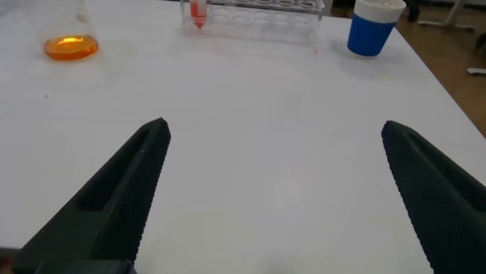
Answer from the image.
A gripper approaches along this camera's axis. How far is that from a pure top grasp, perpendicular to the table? 46 degrees
